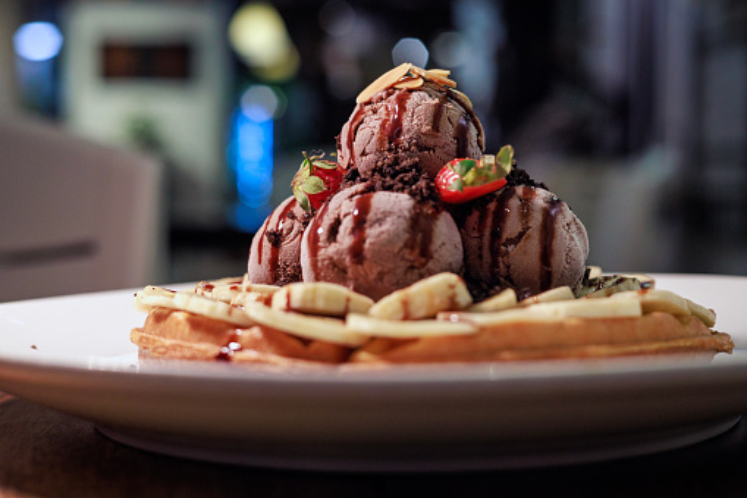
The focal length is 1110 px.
Query: Range to the chocolate ice cream scoop at (379, 241) (centimetres)? Just the number.
Result: 34.1
Query: Looking at this picture, how long is the chocolate ice cream scoop at (379, 241) (centimetres)? Just the number.
Result: 4.9
Query: which is larger the almond flake at (383, 81) or the banana slice at (551, 312)
Result: banana slice
Query: How long is the sliced banana ring at (405, 328), measured along its longest visible side (centimetres)? Just the number.
Result: 3.6
